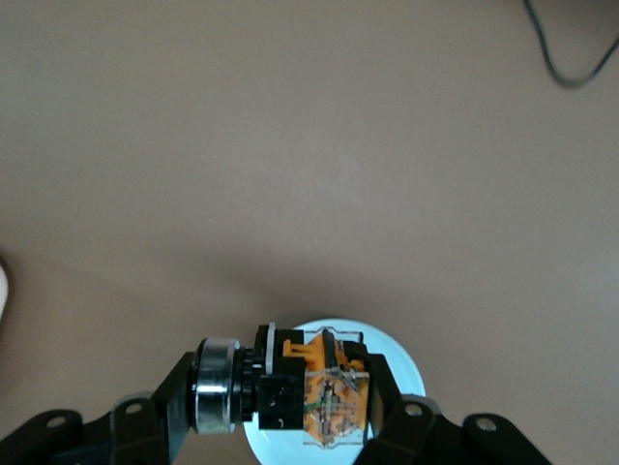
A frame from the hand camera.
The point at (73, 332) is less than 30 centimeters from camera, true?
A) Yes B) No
B

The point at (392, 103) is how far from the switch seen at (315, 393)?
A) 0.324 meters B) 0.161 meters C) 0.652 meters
A

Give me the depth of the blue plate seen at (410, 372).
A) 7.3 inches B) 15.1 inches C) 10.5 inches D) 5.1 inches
B

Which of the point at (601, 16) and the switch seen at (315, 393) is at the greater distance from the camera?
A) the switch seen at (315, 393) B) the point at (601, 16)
B

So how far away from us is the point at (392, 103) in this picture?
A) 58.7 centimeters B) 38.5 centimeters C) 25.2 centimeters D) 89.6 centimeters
B

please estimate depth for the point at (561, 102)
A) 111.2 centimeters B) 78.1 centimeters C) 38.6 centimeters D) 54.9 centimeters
C

